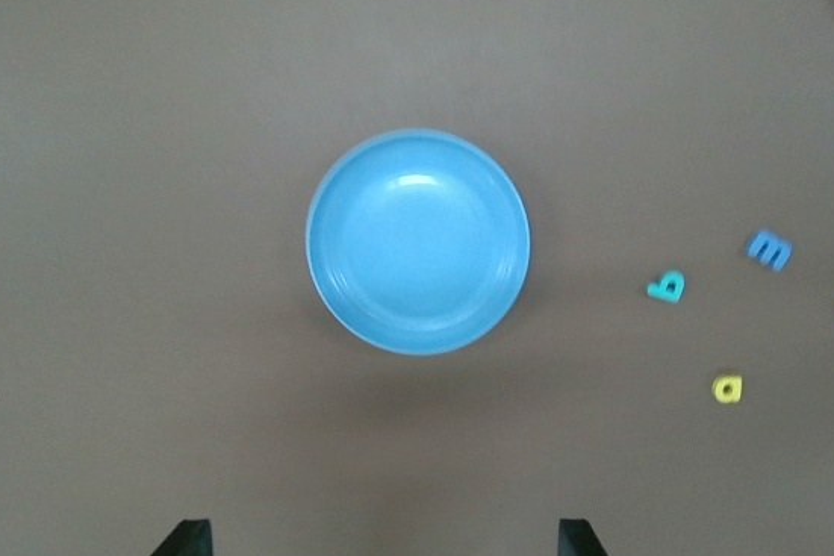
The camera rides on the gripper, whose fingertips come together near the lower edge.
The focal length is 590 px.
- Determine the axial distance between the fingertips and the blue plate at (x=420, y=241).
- 0.382 meters.
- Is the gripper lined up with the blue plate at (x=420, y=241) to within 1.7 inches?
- Nope.
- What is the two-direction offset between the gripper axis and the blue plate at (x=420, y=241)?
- Right 0.006 meters / up 0.093 meters.
